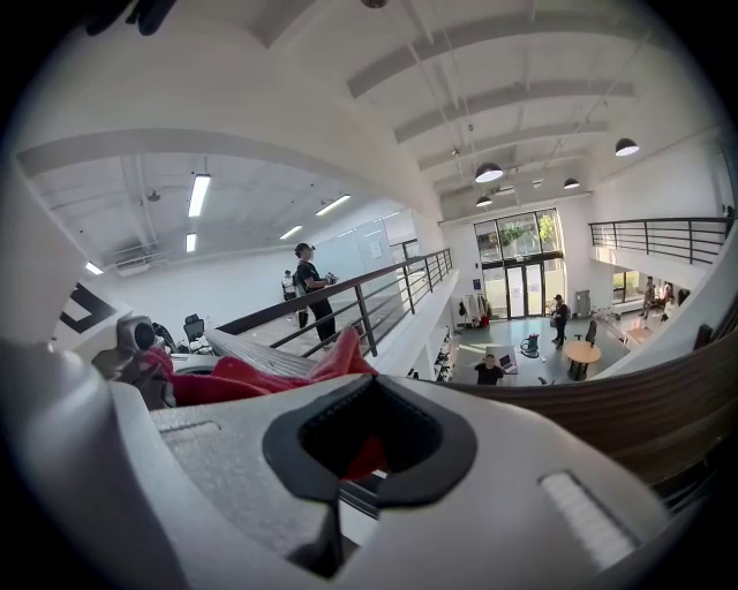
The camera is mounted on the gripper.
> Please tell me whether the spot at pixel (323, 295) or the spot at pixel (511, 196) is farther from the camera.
the spot at pixel (511, 196)
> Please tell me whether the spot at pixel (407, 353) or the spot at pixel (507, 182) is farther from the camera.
the spot at pixel (507, 182)
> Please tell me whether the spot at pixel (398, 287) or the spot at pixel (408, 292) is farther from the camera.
the spot at pixel (398, 287)
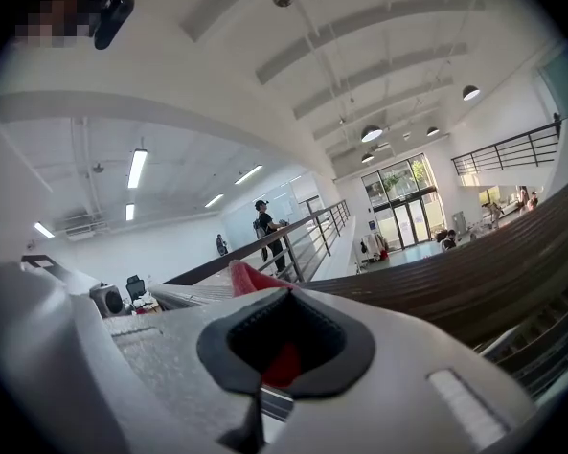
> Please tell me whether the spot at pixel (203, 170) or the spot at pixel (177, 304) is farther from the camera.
the spot at pixel (203, 170)
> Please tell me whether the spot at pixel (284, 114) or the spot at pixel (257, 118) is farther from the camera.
the spot at pixel (284, 114)
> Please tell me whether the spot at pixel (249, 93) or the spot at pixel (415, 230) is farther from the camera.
the spot at pixel (415, 230)
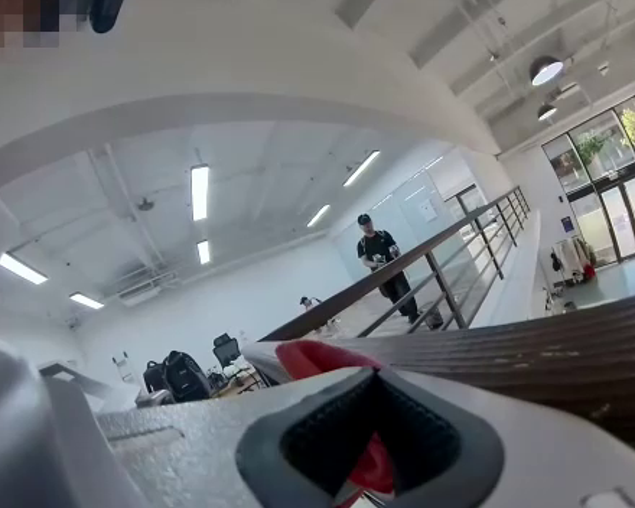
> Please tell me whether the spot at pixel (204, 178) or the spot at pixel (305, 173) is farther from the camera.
the spot at pixel (305, 173)
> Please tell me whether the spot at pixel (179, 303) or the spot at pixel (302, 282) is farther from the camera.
the spot at pixel (302, 282)
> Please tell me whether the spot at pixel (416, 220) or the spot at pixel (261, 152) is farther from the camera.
the spot at pixel (416, 220)
